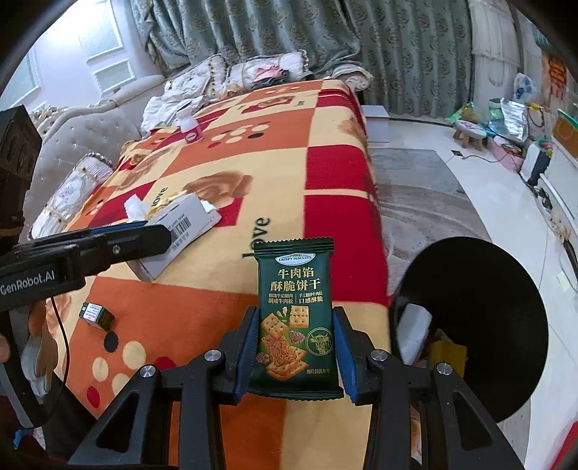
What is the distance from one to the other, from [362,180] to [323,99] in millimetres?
475

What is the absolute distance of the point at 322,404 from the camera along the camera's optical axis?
0.139 meters

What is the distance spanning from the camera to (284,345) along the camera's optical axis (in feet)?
0.333

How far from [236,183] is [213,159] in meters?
0.141

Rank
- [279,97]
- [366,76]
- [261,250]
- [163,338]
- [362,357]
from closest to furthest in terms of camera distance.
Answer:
1. [362,357]
2. [261,250]
3. [163,338]
4. [279,97]
5. [366,76]

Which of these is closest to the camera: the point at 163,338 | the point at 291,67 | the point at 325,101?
the point at 163,338

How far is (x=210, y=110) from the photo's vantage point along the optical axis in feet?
2.755

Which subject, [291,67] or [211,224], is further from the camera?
[291,67]

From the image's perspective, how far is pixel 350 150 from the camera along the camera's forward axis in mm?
336

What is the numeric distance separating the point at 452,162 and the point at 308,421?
5.253 feet

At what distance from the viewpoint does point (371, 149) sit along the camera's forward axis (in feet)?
4.199

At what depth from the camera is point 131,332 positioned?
20.3 cm

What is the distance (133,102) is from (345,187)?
6.758ft

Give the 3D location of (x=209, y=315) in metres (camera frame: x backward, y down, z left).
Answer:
(-0.200, 0.057, 0.079)

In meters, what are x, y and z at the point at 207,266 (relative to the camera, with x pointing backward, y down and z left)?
(-0.238, 0.012, 0.094)

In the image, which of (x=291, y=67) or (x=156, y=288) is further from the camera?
(x=291, y=67)

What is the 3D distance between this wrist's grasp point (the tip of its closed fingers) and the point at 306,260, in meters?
0.036

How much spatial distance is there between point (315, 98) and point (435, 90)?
187.0cm

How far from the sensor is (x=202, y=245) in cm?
26.1

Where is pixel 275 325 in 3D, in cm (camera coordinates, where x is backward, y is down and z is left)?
(-10.7, 3.4, 0.8)

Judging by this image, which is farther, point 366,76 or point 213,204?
point 366,76

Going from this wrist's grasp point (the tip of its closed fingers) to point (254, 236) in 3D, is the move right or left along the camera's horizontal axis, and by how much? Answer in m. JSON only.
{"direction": "left", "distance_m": 0.042}

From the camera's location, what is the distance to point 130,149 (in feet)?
2.858

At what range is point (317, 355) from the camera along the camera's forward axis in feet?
0.321

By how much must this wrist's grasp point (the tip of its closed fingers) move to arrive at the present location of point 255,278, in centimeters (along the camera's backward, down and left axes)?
(-8.7, -1.5, 3.5)

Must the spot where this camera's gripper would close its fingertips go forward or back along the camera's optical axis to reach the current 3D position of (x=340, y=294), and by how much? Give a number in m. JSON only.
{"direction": "forward", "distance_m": 0.059}

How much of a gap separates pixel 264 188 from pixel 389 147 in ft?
4.453
